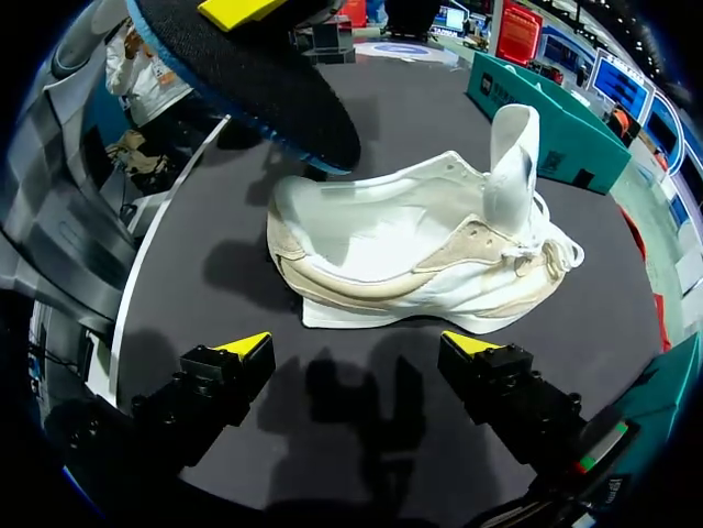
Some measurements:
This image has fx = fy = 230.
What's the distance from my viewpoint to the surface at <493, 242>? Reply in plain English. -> By my estimate, the surface at <493, 242> is 0.119 m from the camera.
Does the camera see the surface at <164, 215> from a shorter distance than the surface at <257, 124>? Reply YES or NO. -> NO
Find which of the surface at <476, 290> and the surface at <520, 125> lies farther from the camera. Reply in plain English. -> Between the surface at <476, 290> and the surface at <520, 125>, the greater distance from the camera belongs to the surface at <476, 290>.
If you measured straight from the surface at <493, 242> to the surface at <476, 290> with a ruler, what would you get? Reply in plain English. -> Between the surface at <493, 242> and the surface at <476, 290>, the distance is 0.040 m.
